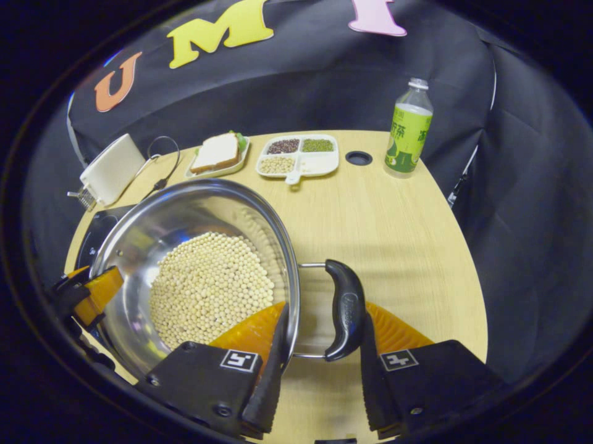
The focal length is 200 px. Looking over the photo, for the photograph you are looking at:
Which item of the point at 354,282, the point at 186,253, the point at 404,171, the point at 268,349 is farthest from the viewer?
the point at 404,171

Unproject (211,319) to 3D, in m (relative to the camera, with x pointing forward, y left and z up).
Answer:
(0.169, 0.091, -0.113)

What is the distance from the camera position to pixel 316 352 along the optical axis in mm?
172

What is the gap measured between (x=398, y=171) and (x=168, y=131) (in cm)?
75.8

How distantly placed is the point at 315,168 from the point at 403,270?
0.253 m

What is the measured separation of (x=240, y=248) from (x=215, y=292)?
2.50 inches

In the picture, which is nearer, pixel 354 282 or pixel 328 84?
pixel 354 282

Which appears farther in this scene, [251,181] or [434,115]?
[434,115]

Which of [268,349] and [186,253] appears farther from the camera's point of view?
[186,253]

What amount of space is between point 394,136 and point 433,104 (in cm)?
42.8

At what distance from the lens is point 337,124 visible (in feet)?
1.900

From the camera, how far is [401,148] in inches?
10.85

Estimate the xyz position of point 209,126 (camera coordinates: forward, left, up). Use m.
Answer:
(0.574, 0.315, 0.377)

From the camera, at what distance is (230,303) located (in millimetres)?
181

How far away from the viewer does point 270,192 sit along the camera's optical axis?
351 mm

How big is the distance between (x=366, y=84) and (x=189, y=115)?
58.6 cm

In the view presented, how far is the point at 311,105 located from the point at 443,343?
2.216 ft

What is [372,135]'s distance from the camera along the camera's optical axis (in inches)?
17.66

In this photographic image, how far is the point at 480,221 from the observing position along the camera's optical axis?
21.10 inches

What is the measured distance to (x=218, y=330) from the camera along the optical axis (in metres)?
0.160

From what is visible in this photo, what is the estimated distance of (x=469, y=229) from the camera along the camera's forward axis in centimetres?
62.3

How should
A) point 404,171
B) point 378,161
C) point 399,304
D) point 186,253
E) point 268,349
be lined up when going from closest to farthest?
1. point 268,349
2. point 399,304
3. point 186,253
4. point 404,171
5. point 378,161

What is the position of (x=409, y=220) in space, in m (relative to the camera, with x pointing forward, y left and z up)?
(0.265, -0.169, 0.004)
